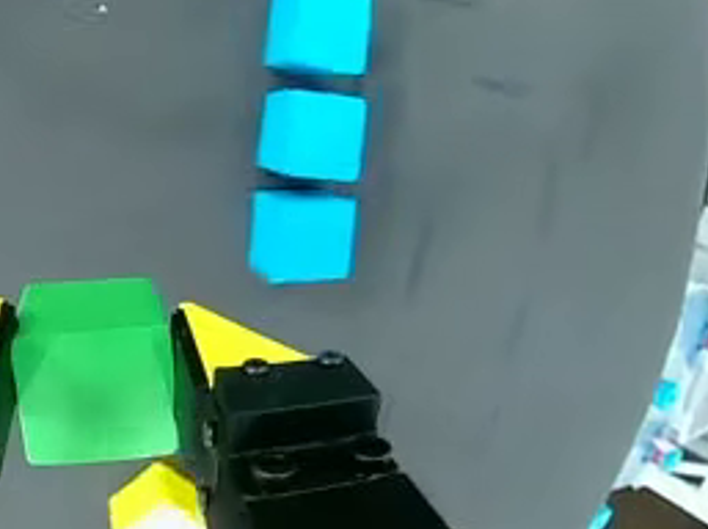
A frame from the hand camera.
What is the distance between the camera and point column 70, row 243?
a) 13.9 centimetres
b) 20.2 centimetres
b)

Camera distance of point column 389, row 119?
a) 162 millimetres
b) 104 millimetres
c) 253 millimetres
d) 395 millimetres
c)

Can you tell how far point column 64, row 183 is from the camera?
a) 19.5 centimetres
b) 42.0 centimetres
a)

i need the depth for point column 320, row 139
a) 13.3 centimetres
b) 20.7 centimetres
b)

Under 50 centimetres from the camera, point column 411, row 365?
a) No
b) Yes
b)

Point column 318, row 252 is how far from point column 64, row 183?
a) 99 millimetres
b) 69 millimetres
a)

